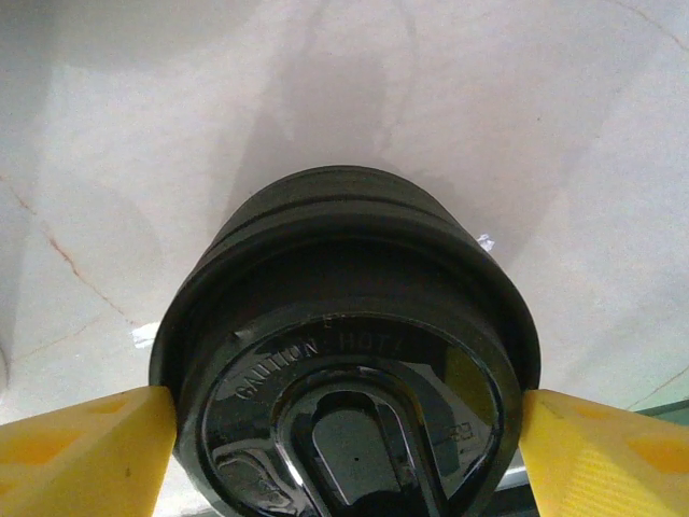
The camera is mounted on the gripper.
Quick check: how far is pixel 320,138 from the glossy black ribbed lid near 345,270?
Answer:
About 5.5 centimetres, straight-line.
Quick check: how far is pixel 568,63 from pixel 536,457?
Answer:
About 10.3 centimetres, straight-line.
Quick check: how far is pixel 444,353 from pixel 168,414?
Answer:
About 6.0 centimetres, straight-line.
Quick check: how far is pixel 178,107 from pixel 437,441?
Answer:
About 10.9 centimetres, straight-line.
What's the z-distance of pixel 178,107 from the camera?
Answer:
I'd estimate 11.8 centimetres.
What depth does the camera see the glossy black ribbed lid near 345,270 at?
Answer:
8.2 centimetres.
